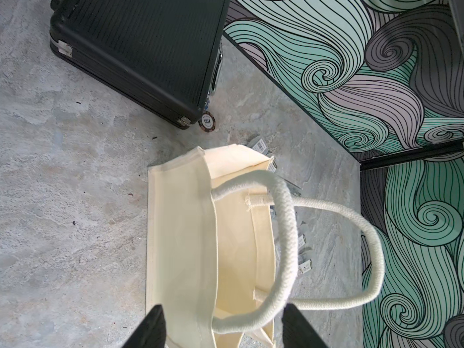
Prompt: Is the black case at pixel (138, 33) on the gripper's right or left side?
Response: left

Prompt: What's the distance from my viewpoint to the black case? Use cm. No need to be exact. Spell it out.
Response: thirty-two centimetres

